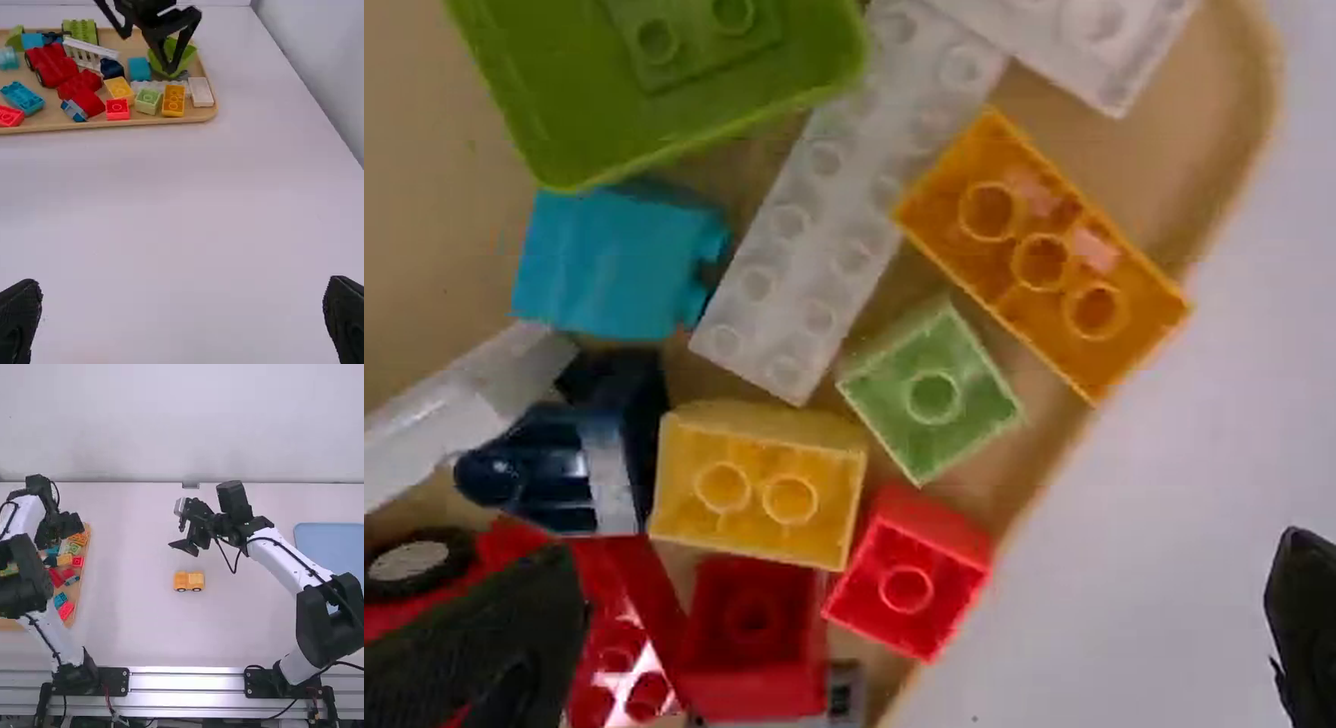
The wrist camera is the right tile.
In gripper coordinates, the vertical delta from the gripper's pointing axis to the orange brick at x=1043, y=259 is 0.6 in up.
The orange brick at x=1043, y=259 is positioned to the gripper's right.
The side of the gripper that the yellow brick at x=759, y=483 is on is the left.
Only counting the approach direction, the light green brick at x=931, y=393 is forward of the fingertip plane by 2.7 in.
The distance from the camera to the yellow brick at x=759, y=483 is 6.5 in.
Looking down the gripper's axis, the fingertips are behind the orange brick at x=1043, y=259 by 2.9 in.
